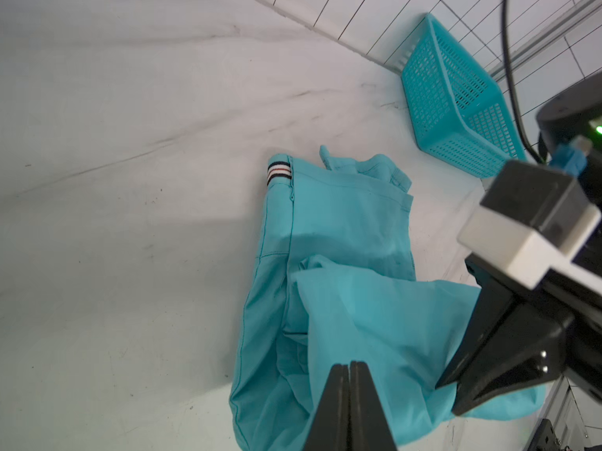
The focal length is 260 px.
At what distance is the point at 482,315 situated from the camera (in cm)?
16.0

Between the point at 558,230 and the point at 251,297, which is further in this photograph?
the point at 251,297

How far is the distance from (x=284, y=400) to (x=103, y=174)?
8.20 inches

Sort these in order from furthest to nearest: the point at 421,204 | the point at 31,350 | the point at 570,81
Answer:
the point at 570,81
the point at 421,204
the point at 31,350

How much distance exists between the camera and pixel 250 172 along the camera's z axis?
0.293m

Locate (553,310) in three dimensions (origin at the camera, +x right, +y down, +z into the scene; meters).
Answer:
(0.146, 0.046, 0.132)

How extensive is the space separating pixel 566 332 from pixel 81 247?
0.311 meters

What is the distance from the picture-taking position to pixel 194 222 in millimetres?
248

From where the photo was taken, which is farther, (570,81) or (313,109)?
(570,81)

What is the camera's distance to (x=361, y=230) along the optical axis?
0.313 meters

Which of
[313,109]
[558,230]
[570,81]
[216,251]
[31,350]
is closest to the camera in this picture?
[558,230]

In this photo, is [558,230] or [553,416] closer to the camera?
[558,230]

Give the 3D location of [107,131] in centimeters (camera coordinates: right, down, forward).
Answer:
(-15.2, -7.1, 23.8)

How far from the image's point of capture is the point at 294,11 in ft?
1.443

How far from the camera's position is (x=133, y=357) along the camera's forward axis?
0.657ft

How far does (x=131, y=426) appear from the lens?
18.9cm

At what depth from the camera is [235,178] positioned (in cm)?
28.3

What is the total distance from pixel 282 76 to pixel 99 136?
226mm

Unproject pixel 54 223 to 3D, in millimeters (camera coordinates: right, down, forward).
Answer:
(-161, -1, 204)

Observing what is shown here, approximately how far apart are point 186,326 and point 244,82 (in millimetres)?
257

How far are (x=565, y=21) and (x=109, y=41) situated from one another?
83.8 centimetres

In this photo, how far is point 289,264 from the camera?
0.255 meters

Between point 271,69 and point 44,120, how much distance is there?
23.7 centimetres
